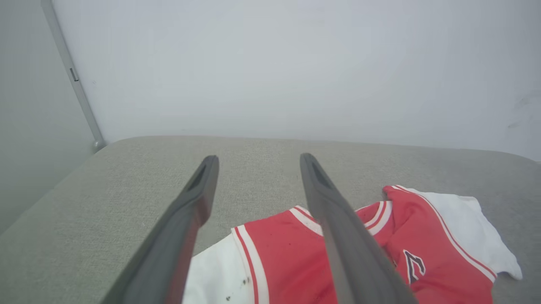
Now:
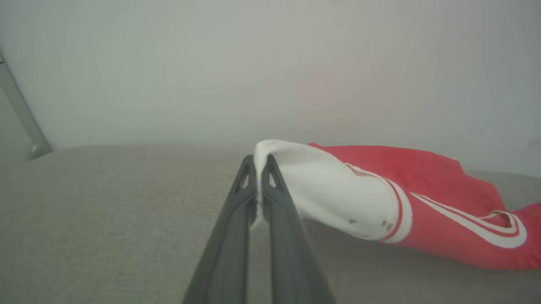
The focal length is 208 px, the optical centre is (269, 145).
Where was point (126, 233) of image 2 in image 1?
[178, 177]
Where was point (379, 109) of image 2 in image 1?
[358, 97]
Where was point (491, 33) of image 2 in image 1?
[443, 29]
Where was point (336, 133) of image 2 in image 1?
[325, 120]
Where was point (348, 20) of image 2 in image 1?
[324, 31]
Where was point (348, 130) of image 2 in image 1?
[334, 117]
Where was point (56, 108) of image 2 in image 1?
[104, 112]
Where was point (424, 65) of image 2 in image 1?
[390, 60]
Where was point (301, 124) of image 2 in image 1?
[296, 114]
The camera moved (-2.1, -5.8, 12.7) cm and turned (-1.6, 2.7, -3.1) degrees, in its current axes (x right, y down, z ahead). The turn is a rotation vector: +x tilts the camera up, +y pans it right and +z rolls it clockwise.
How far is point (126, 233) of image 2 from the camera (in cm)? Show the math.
Match in image 1: (178, 177)
Lens distortion: small
Without the rotation = (178, 177) rotated by (1.6, -2.7, 3.1) degrees = (165, 166)
Shift in y = 166 - 233 = -67 px
Pixels from centre = 166 - 145 = 21 px
Depth = (focal length · move down - pixels from centre · move ahead) / shift = (208 · (-5.8) - 21 · 12.7) / (-67) = (-1206.4 - 266.7) / (-67) = -1473.1 / (-67) = 22.0 cm
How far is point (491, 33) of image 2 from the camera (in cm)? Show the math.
Match in image 1: (443, 29)
Lens distortion: too large to triangulate
Depth ≈ 40.3 cm
